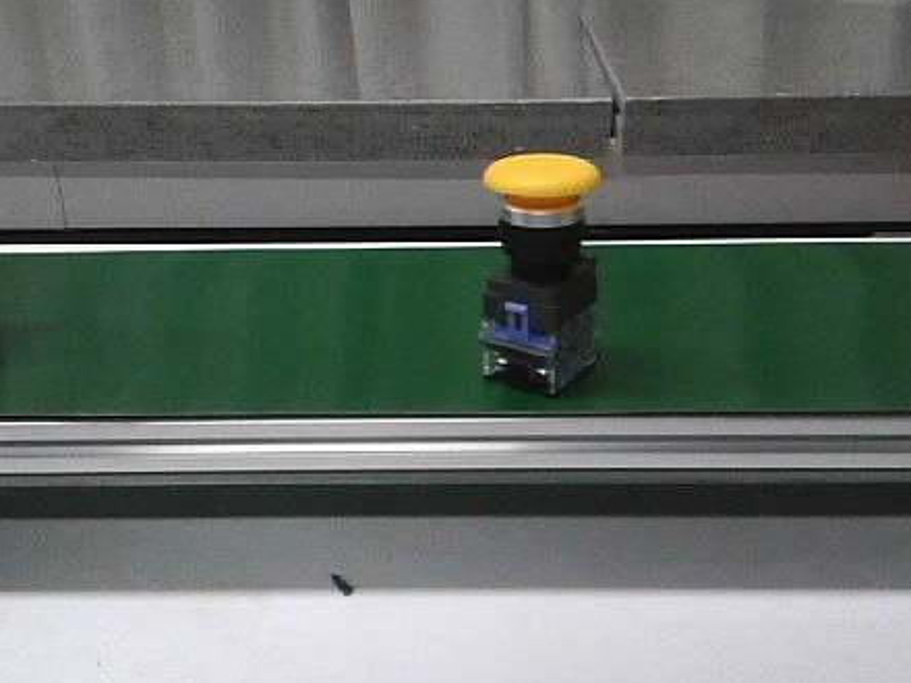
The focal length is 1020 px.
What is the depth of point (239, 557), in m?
0.378
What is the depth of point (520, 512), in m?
0.401
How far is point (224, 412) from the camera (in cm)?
34.2
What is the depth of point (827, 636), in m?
0.335
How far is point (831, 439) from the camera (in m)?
0.343
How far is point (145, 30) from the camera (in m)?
1.308
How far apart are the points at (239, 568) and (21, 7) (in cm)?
116.6
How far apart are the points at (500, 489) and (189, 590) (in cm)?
12.7
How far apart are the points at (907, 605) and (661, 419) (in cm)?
10.7
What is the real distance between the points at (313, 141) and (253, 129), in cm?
3.9
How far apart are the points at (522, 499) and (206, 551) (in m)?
0.124
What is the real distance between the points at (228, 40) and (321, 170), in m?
0.686
